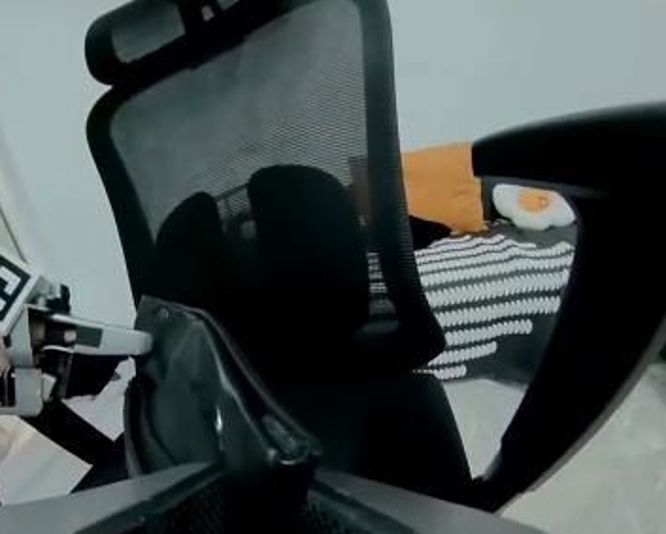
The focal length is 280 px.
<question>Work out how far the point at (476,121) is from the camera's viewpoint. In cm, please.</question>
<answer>130.8 centimeters.</answer>
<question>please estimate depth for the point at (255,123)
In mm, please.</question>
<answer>371 millimeters.</answer>
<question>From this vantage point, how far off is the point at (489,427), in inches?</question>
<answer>31.2 inches.</answer>
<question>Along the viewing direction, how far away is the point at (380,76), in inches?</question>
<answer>13.3 inches.</answer>
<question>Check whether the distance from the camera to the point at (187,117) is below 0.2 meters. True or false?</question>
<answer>False.</answer>
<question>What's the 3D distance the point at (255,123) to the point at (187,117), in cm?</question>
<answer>12.0 centimeters.</answer>
